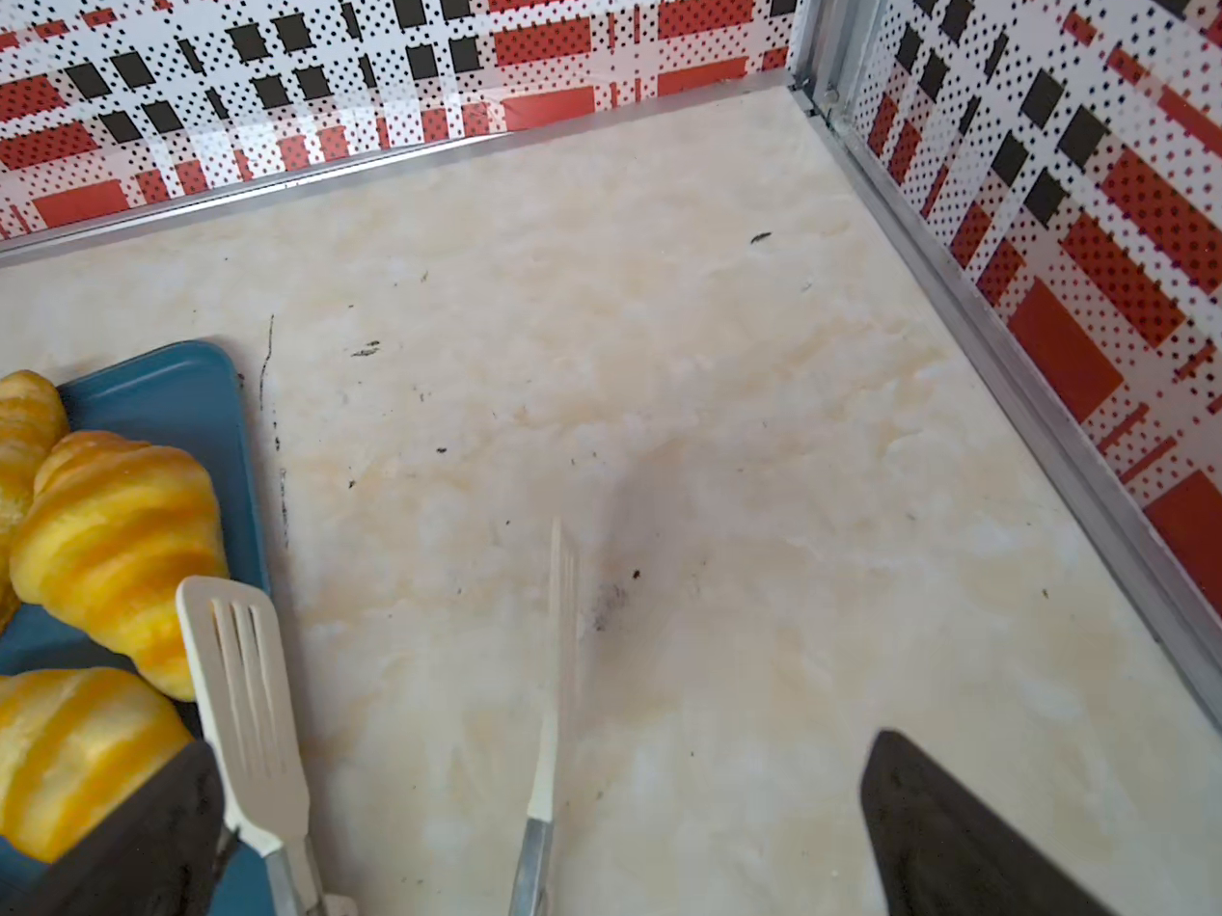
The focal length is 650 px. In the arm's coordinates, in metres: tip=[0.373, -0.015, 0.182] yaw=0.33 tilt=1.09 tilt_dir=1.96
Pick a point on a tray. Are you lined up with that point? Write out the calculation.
Tray: pixel (157, 390)
Going straight down, the gripper lands at: (581, 857)
Error right in the picture ≈ -0.225 m
Error up in the picture ≈ 0.207 m
Picture right, in the arm's axes = (cos(yaw), sin(yaw)) = (cos(0.33), sin(0.33)) = (0.946, 0.324)
Picture up, in the arm's axes = (-sin(yaw), cos(yaw)) = (-0.324, 0.946)
Move = error right × picture right + error up × picture up = -0.225 × (0.946, 0.324) + 0.207 × (-0.324, 0.946) = (-0.280, 0.123) m
Goal = tip + move = (0.373, -0.015) + (-0.280, 0.123) = (0.093, 0.108) m
Length of the move = √((-0.280)² + 0.123²) = 0.306 m
Lined up (within 0.02 m)? 0.306 ≥ 0.02, so no
